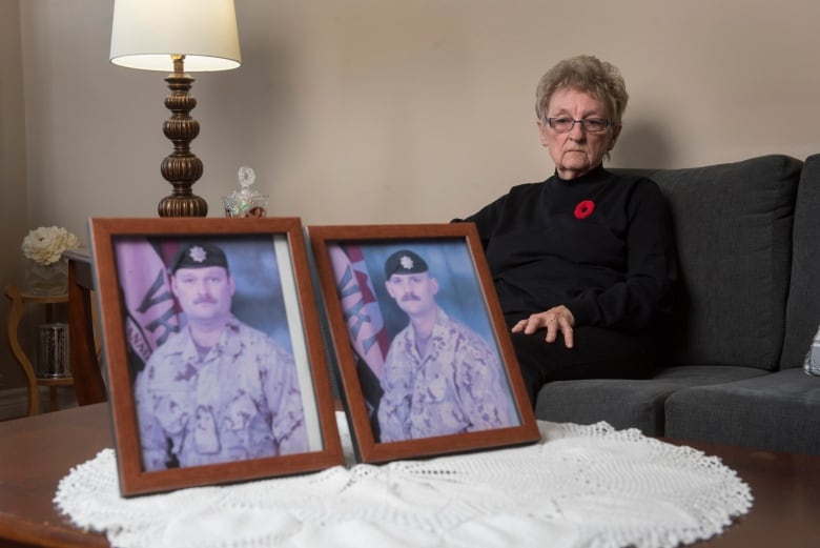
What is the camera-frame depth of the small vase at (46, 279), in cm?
372.1
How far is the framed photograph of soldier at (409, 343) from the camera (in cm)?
105.6
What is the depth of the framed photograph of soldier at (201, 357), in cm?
95.3
